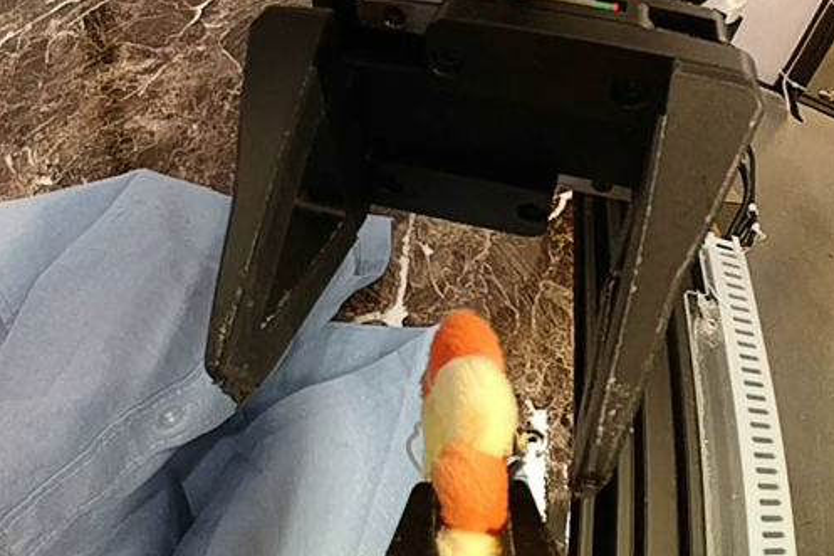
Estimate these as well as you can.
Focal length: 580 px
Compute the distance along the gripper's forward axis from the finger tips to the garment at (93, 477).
About 0.037 meters.

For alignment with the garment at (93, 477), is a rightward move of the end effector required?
No.

